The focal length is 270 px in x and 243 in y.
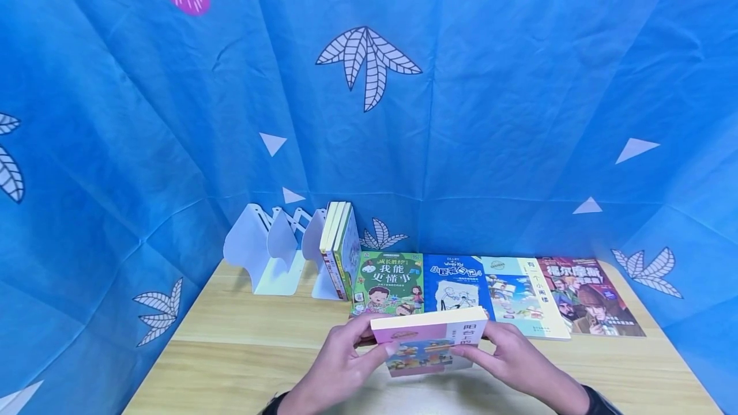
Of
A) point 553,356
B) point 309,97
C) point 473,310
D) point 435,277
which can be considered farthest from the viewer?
point 435,277

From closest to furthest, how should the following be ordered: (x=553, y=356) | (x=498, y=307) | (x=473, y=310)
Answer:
1. (x=473, y=310)
2. (x=553, y=356)
3. (x=498, y=307)

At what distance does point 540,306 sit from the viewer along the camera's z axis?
57.9 centimetres

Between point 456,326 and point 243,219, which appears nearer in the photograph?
point 456,326

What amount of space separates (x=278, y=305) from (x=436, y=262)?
15.47 inches

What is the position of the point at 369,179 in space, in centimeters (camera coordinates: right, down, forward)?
(-1.6, -6.3, 56.0)

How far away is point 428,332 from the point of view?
327 mm

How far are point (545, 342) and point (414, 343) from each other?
335 millimetres

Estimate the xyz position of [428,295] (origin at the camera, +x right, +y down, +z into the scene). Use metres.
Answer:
(0.116, 0.220, 0.613)

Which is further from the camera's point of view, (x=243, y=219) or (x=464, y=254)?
(x=464, y=254)

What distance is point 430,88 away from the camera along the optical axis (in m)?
0.40

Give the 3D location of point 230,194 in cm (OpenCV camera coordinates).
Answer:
(-32.7, -3.3, 60.8)

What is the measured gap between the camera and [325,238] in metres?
0.51

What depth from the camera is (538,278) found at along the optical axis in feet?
2.06

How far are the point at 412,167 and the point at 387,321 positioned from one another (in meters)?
0.30

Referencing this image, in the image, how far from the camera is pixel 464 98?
407 millimetres

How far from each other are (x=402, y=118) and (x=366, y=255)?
1.367ft

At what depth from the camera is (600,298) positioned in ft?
1.93

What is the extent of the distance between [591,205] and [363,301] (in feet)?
1.71

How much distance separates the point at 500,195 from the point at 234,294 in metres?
0.66

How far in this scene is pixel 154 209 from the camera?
0.54 metres

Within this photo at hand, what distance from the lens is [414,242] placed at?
68.7 centimetres

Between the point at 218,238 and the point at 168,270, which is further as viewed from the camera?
the point at 218,238
